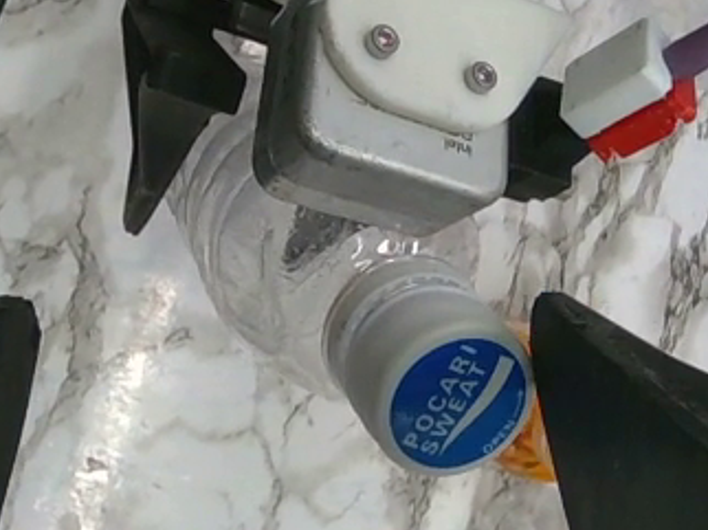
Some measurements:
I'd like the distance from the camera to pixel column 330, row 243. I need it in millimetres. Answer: About 176 mm
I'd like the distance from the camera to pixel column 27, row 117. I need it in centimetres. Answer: About 36.3 cm
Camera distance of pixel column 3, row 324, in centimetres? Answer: About 13.3 cm
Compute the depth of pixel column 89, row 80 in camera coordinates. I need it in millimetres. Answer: About 368 mm
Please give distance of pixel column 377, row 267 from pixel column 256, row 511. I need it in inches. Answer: About 11.5 in
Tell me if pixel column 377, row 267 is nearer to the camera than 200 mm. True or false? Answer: True
